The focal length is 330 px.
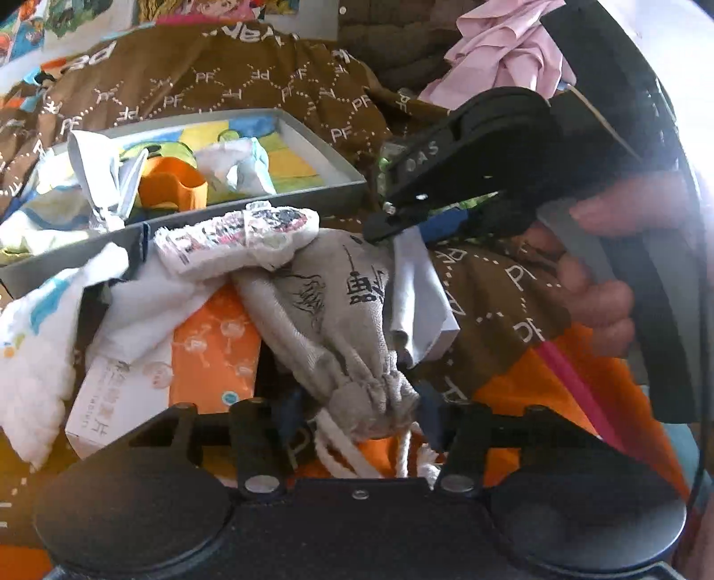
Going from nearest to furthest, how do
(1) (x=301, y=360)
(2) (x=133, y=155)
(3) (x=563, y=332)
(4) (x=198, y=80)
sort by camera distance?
(1) (x=301, y=360) < (3) (x=563, y=332) < (2) (x=133, y=155) < (4) (x=198, y=80)

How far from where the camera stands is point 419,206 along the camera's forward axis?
14.9cm

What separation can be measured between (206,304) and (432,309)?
12.1cm

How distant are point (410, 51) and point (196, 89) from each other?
464 mm

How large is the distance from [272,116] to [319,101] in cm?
8.4

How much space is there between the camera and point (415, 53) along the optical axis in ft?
1.876

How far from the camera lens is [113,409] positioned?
9.9 cm

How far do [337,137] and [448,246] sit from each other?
260mm

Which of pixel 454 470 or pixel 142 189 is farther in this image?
pixel 142 189

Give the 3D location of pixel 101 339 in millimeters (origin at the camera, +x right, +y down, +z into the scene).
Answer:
(-110, 13, 109)

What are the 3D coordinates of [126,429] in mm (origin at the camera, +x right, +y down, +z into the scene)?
(-89, 46, 97)

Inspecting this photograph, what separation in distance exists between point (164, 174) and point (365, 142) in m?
0.255

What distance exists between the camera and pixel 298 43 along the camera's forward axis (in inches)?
19.66

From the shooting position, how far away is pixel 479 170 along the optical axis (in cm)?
12.1

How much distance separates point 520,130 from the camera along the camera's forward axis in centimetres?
9.6

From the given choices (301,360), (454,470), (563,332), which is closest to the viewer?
(454,470)

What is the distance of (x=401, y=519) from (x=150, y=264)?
16.0 centimetres

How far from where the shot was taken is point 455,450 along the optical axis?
0.072m

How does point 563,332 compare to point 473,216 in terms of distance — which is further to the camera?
point 563,332

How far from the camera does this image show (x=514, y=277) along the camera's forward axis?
0.273 m

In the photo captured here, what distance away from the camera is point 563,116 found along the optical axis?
3.57 inches

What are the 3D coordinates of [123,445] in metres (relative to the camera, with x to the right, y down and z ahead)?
(-0.059, 0.034, 0.062)

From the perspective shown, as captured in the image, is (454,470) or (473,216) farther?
(473,216)
